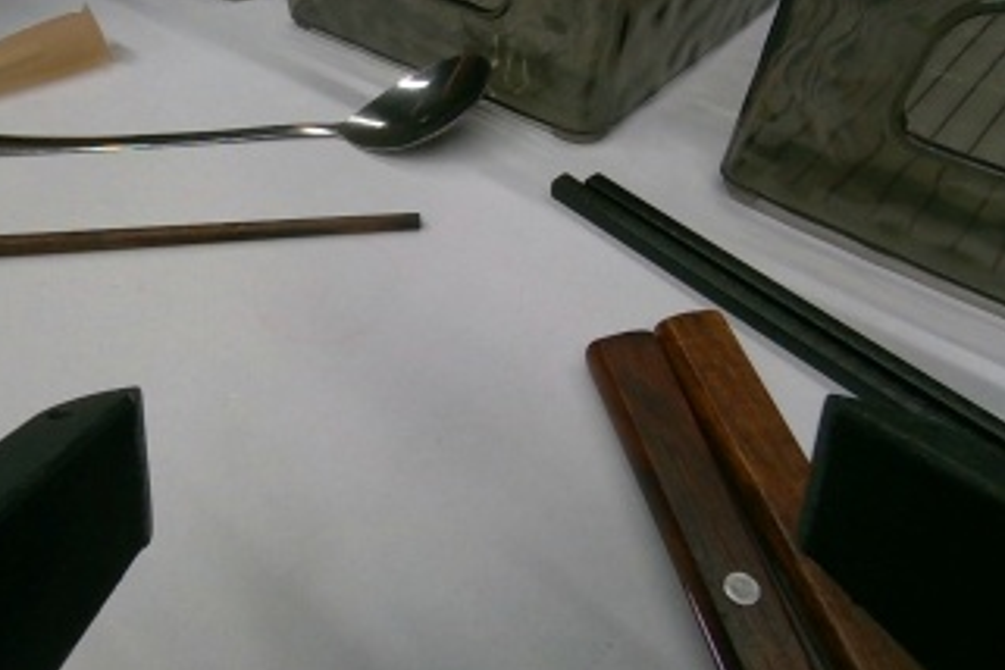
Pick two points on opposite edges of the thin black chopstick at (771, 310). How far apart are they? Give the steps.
Actual span ≈ 11.3 cm
Opposite edges: (556, 179), (967, 430)
Apparent span = √((967 - 556)² + (430 - 179)²) = 482 px
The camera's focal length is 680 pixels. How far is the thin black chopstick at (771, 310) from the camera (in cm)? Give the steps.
Distance = focal length × actual span / apparent span = 680 × 11.3 / 482 = 15.9 cm
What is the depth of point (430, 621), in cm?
12.5
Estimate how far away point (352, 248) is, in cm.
19.0
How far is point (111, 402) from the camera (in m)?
0.077
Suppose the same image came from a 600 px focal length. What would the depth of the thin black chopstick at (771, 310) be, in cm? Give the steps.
Distance = focal length × actual span / apparent span = 600 × 11.3 / 482 = 14.1 cm
